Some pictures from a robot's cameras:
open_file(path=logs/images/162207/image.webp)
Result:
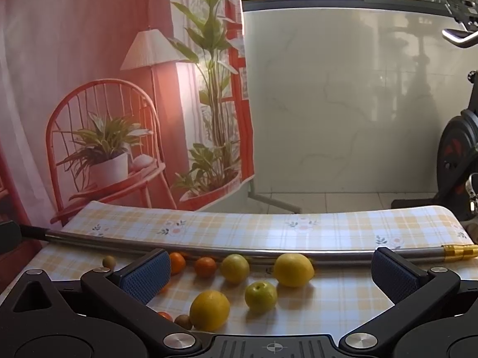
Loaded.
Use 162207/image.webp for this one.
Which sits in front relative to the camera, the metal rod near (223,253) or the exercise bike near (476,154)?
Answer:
The metal rod is closer to the camera.
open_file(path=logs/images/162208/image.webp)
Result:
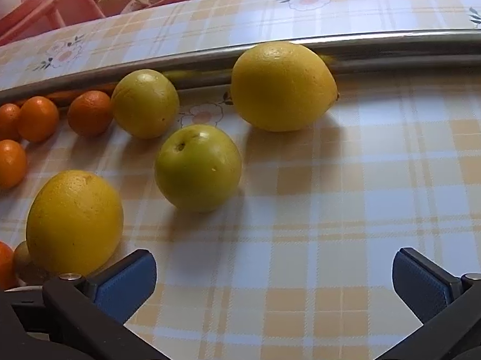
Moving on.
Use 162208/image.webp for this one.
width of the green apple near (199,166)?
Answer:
My estimate is 47 millimetres.
